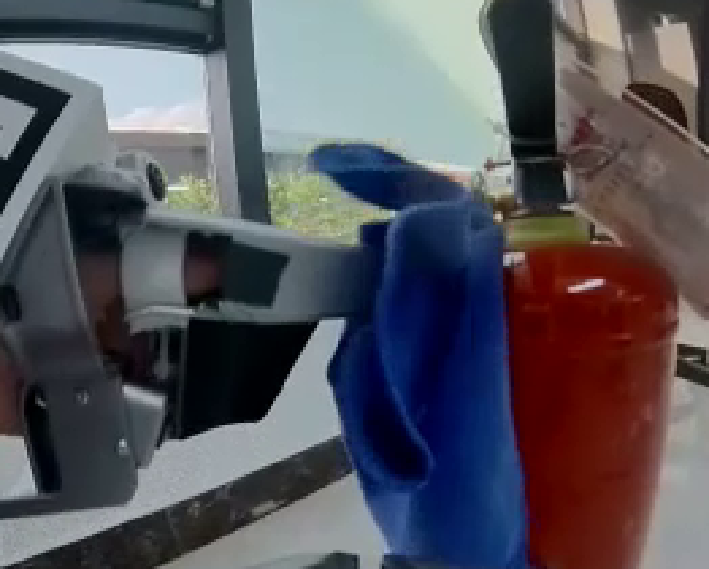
Input: how far away is the spot at pixel (x=98, y=383) from the camera in this shot
Give it in mm. No need to be exact.
Output: 114mm
Input: how far away is the fire extinguisher @ (x=596, y=410) from the camera in this shot
Give it in mm. No need to be exact.
Output: 148mm
Input: how far away is the spot at pixel (x=155, y=497) from the camera in this shot
Give it in mm. No need to be exact.
Output: 523mm
Input: how far away is the spot at pixel (x=374, y=63) from the camera in this shot
Give it in mm. No need to be exact.
Output: 1352mm
